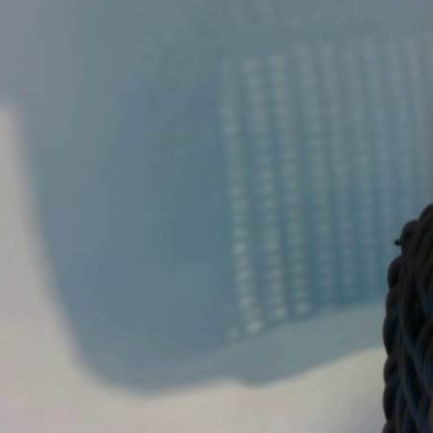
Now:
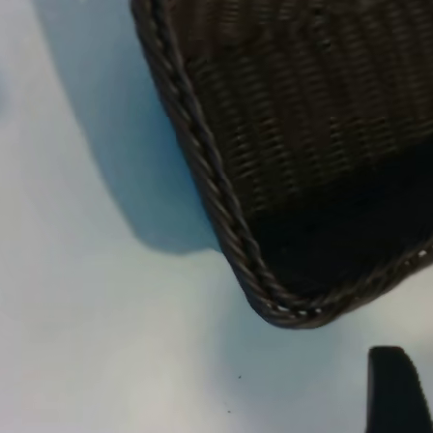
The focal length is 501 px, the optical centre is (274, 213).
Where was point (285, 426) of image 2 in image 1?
out of view
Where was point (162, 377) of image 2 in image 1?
out of view
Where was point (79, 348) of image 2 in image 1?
out of view
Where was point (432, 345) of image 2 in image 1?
out of view
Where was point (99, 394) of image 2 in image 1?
out of view
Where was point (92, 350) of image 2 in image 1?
out of view
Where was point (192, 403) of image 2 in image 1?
out of view
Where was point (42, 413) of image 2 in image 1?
out of view
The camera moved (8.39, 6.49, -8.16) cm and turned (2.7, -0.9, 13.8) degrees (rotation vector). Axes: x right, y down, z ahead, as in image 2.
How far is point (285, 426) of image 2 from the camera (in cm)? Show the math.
Match in image 1: out of view, so can't triangulate
Depth by eye: about 32.8 cm
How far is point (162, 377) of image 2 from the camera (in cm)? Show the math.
Match in image 1: out of view, so can't triangulate
Depth by eye: about 29.0 cm
